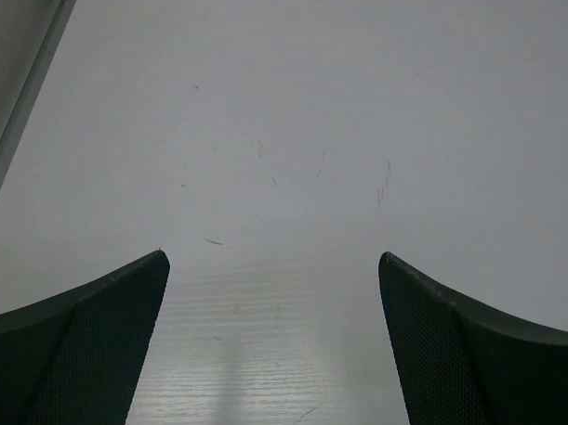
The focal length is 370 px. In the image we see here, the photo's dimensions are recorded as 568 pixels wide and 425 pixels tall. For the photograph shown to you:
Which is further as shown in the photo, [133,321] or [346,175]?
[346,175]

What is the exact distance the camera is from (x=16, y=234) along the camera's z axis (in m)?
0.26

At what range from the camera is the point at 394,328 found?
12.9 centimetres

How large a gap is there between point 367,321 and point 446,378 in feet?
0.46

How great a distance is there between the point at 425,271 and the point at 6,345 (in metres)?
0.23

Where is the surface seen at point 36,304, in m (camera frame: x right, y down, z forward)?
(-0.062, 0.023, 0.091)

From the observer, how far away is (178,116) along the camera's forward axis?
1.050 ft

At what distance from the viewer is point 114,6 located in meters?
0.41

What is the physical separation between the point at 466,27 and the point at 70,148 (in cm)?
40.1

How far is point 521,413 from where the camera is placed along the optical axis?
2.45 inches

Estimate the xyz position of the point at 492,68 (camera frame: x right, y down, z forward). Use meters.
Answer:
(0.198, -0.138, 0.345)

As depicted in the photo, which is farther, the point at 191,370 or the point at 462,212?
the point at 462,212

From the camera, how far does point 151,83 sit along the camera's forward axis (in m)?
0.34

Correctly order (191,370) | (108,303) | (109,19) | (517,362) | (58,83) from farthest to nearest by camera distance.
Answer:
1. (109,19)
2. (58,83)
3. (191,370)
4. (108,303)
5. (517,362)

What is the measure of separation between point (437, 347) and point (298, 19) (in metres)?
0.39

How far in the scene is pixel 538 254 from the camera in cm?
24.6

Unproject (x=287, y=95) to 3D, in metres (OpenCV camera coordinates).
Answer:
(0.003, -0.106, 0.331)

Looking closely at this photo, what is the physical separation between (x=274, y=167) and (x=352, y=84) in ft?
0.39

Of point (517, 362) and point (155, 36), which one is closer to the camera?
point (517, 362)

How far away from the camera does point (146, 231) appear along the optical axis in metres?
0.26

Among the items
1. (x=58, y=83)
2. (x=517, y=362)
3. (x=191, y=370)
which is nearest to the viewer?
(x=517, y=362)

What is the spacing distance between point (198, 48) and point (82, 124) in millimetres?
136

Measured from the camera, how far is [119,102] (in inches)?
13.06
